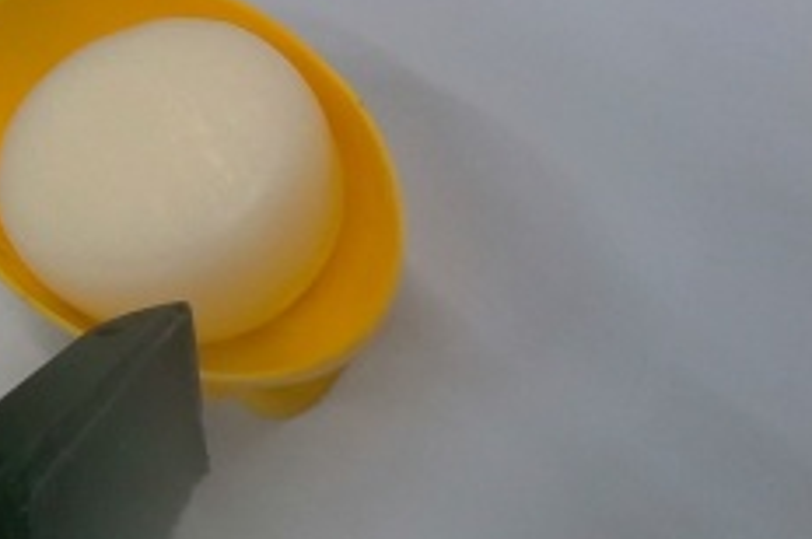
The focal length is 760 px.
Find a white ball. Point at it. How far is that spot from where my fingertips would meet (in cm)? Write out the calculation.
Where the fingertips would meet: at (524, 330), depth ≈ 11.2 cm
White ball: at (169, 180), depth ≈ 13.9 cm
Ahead = object depth - fingertip depth = 13.9 - 11.2 = 2.7 cm
Right of the fingertips ≈ -6.3 cm
Down from the fingertips ≈ -2.6 cm
Straight-line distance = √(ahead² + right² + down²) = √(2.7² + (-6.3)² + (-2.6)²) = 7.3 cm
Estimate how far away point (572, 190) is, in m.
0.203
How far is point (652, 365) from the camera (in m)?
0.182
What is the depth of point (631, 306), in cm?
18.8
